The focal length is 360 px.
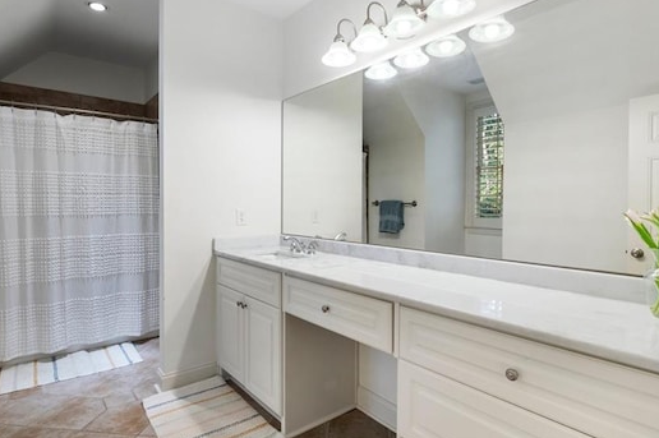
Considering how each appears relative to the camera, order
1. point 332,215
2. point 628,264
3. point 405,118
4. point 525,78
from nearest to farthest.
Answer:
point 628,264, point 525,78, point 405,118, point 332,215

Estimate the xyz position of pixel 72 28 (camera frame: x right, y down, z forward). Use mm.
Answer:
(-2030, -1504, 2741)

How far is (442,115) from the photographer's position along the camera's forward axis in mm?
1785

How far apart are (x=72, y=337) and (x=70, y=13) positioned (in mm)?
2382

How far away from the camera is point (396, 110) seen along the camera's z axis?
204cm

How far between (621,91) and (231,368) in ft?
7.49

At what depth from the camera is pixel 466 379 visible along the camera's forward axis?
3.43 ft

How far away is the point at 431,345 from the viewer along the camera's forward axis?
113cm

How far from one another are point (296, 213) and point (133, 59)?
7.73 feet

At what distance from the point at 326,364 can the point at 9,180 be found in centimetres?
248

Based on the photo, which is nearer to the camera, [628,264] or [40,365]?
[628,264]

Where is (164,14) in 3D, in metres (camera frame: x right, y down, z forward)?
(-1.02, -1.26, 2.14)

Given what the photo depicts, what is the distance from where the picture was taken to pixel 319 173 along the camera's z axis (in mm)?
2526

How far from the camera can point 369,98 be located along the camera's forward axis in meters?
2.15

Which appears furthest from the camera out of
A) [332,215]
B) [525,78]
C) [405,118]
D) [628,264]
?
[332,215]

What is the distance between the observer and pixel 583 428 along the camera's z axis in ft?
2.73

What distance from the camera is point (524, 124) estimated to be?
1.47 meters

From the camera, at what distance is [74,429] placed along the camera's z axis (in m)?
1.87

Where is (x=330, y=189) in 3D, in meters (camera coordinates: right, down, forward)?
(0.00, -0.21, 2.47)

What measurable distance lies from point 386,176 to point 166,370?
5.88ft

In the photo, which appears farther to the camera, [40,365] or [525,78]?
[40,365]

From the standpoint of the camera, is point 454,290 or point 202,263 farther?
point 202,263

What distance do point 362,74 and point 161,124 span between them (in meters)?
1.26
